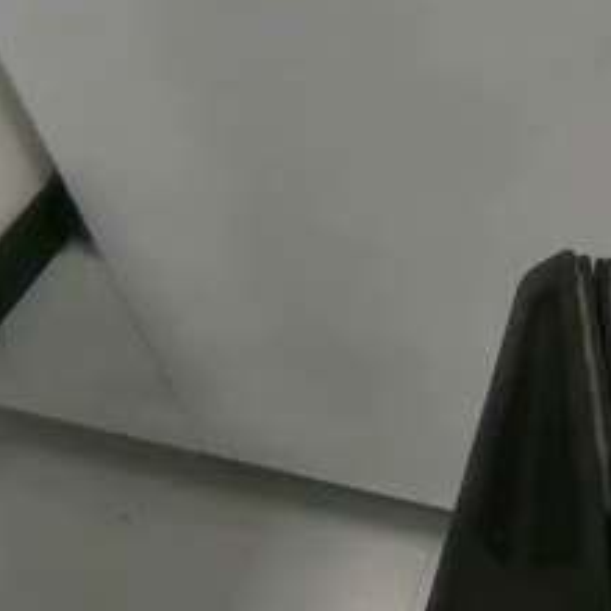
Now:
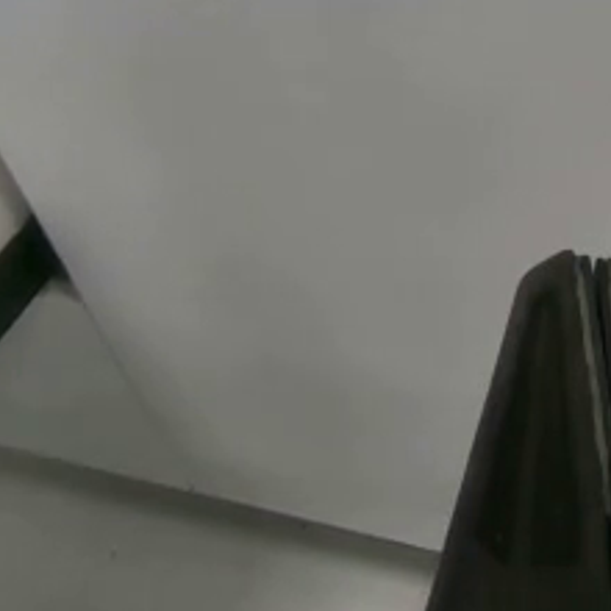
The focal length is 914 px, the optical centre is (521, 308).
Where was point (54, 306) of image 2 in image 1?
[73, 267]
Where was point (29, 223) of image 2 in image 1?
[53, 181]
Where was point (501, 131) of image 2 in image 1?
[504, 80]
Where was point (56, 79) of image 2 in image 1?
[83, 36]
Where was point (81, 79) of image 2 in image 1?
[107, 36]
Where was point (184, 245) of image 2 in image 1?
[201, 201]
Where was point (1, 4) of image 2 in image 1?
out of view
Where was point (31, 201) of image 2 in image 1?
[56, 159]
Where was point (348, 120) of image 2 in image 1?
[360, 72]
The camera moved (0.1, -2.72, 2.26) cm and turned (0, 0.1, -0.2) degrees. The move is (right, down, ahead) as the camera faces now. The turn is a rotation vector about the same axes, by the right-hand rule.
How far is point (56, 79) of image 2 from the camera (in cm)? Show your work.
Same point in image 1: (83, 36)
Lens distortion: small
Corrected for the turn = (83, 36) rotated by (0, -0.1, 0.2) degrees = (82, 34)
Disparity in y = 34 - 79 = -45 px
Pixels from centre = 34 - 308 = -274 px
Depth = (focal length * move down - pixels from centre * move ahead) / disparity = (914 * (-2.72) - (-274) * 2.26) / (-45) = (-2486.08 - (-619.24)) / (-45) = -1866.84 / (-45) = 41.5 cm
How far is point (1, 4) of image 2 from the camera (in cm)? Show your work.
Same point in image 1: out of view, so can't triangulate
Depth by eye ~ 38.1 cm
